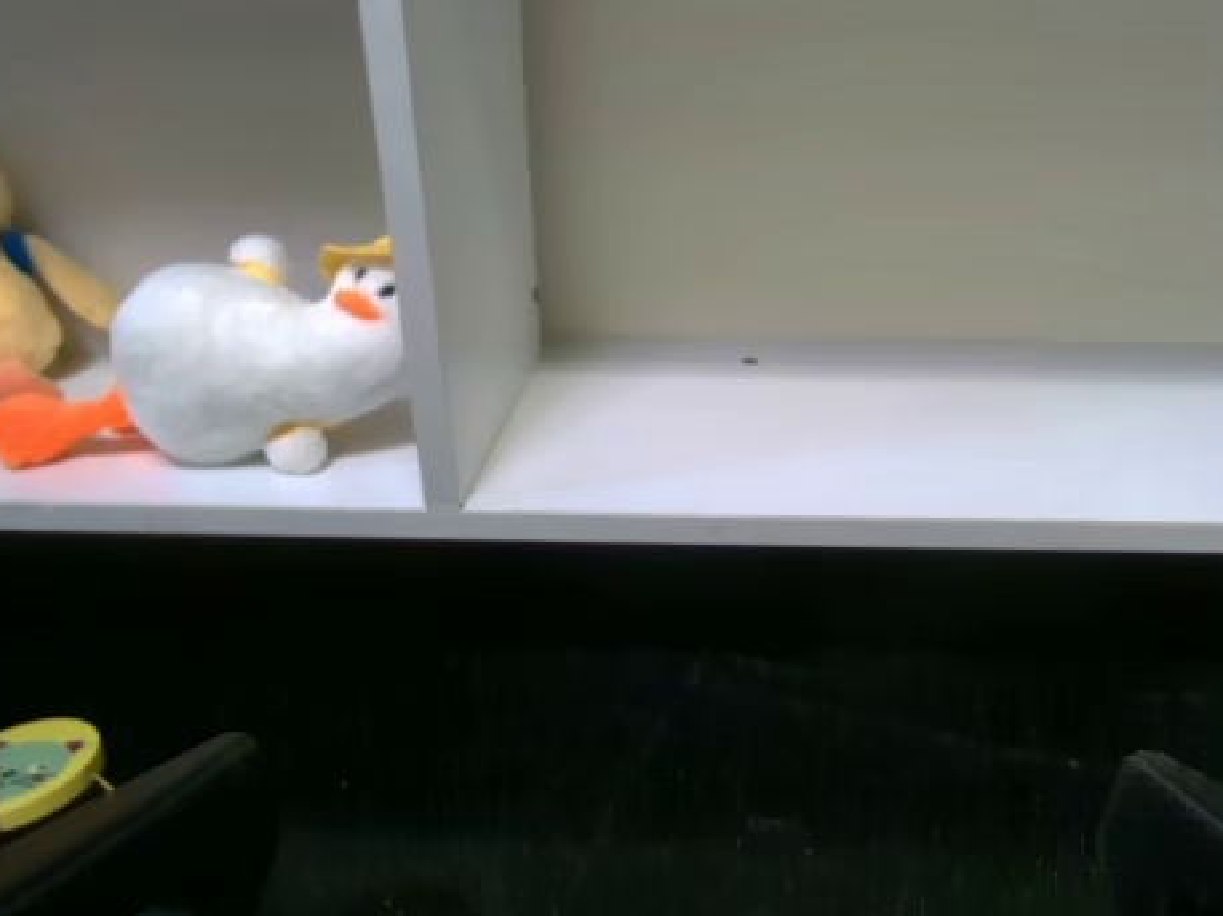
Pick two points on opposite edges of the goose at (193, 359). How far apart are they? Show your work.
Real span ~ 7.4 cm
Opposite edges: (192, 464), (195, 266)
Span in pixels = sqrt((195 - 192)**2 + (464 - 266)**2) = 198 px
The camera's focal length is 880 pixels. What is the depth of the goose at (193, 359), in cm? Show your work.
Distance from the camera = focal length * real span / span in pixels = 880 * 7.4 / 198 = 32.9 cm
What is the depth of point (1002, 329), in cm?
47.1
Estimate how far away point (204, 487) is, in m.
0.328
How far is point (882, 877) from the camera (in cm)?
28.5
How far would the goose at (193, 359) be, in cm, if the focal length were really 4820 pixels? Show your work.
Distance from the camera = focal length * real span / span in pixels = 4820 * 7.4 / 198 = 180.1 cm
